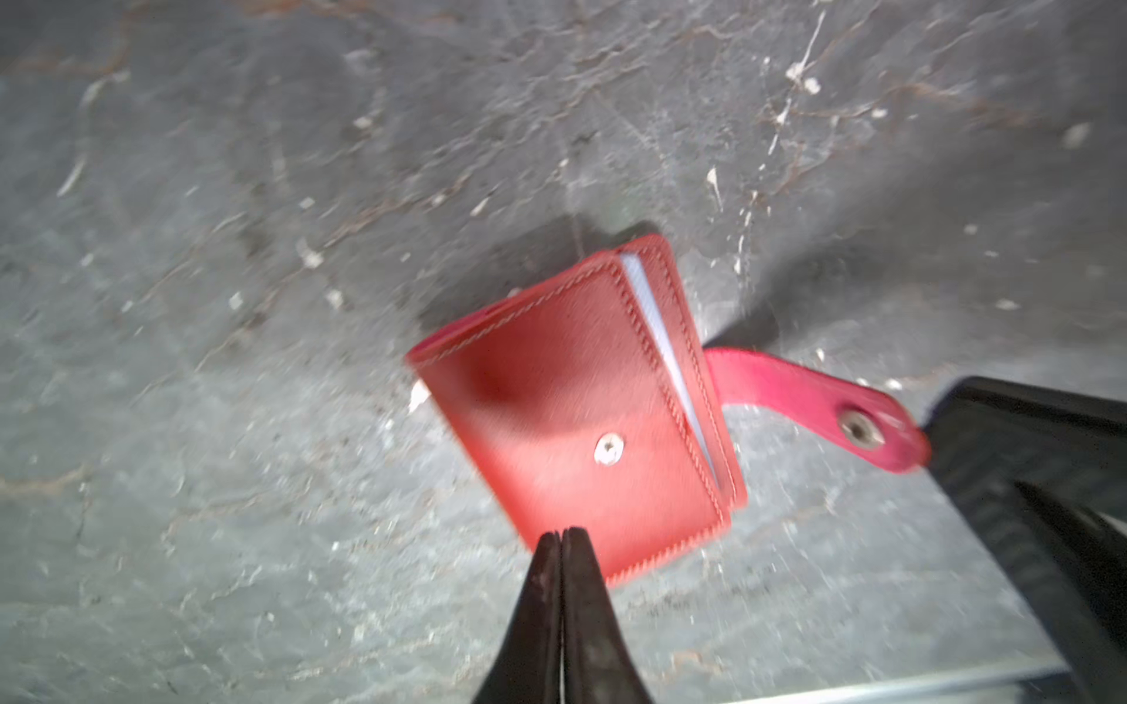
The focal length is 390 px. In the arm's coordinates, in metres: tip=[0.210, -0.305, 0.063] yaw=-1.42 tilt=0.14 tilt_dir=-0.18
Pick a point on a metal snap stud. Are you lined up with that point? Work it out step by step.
Metal snap stud: pixel (859, 426)
Spot straight below the gripper: (554, 471)
Offset right in the image ≈ 0.073 m
Offset up in the image ≈ 0.028 m
Image right, in the arm's axes = (cos(yaw), sin(yaw)) = (cos(-1.42), sin(-1.42)) = (0.150, -0.989)
Image up, in the arm's axes = (-sin(yaw), cos(yaw)) = (0.989, 0.150)
Move = offset right × image right + offset up × image up = 0.073 × (0.150, -0.989) + 0.028 × (0.989, 0.150) = (0.039, -0.068) m
Goal = tip + move = (0.210, -0.305) + (0.039, -0.068) = (0.249, -0.373) m
Distance to move = √(0.039² + (-0.068)²) = 0.078 m
Lined up (within 0.02 m)? 0.078 ≥ 0.02, so no
